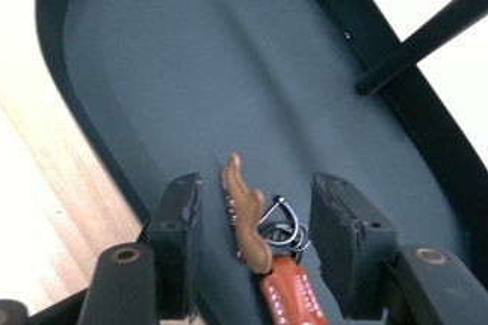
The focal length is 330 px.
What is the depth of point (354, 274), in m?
0.074
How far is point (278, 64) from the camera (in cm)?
18.7
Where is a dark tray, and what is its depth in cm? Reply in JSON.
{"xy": [197, 80], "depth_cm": 18.3}
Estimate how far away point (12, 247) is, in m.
0.167
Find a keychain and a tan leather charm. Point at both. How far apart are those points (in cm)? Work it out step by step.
Keychain: pixel (296, 313), depth ≈ 15.7 cm
Tan leather charm: pixel (254, 251), depth ≈ 16.1 cm
Gap in the image plane ≈ 3.5 cm
Depth gap = 16.1 − 15.7 = 0.4 cm
Straight-line distance = √(gap in the image plane² + depth gap²) = √(3.5² + 0.4²) = 3.5 cm
